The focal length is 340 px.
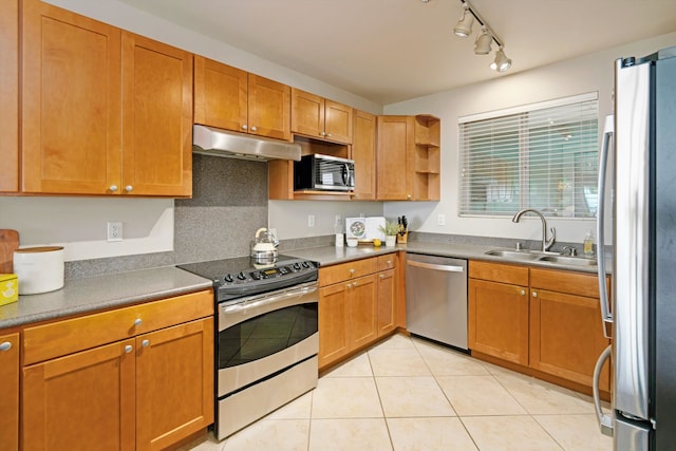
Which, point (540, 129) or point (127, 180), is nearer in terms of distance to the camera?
point (127, 180)

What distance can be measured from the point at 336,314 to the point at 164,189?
4.99 ft

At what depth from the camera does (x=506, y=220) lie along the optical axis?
3.23 meters

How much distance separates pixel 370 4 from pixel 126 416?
256 cm

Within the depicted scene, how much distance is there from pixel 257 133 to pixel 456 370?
2.40 metres

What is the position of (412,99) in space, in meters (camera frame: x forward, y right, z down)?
(3.89, 0.85, -1.44)

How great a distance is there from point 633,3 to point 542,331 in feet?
7.13

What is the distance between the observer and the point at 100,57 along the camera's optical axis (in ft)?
5.58

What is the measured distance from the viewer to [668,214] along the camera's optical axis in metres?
0.82

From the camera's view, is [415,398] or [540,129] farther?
[540,129]

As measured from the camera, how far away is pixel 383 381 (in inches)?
101

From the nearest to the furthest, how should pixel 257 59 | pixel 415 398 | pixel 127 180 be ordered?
pixel 127 180 < pixel 415 398 < pixel 257 59

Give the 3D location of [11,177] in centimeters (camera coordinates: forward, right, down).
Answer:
(148, -142, -21)

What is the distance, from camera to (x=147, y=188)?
1884 mm

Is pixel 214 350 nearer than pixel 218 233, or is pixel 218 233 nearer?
pixel 214 350

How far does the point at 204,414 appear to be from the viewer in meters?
1.88

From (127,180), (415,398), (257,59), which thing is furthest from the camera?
(257,59)

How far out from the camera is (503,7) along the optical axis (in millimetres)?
2076

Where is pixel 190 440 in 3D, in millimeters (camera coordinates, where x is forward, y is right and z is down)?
(1923, -833, 1218)

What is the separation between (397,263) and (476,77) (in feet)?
6.27

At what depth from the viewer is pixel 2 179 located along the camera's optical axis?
1.46 m

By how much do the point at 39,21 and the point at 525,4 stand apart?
255 cm

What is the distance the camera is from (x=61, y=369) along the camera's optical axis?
4.58 ft
